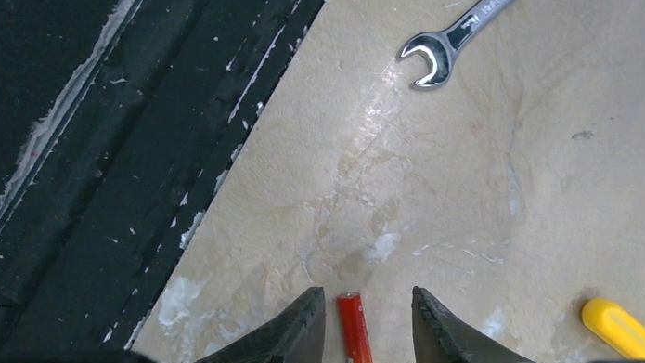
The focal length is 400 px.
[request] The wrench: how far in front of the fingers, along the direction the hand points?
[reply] 4.0 inches.
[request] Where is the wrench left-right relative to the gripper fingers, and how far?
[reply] 1.2 inches right.
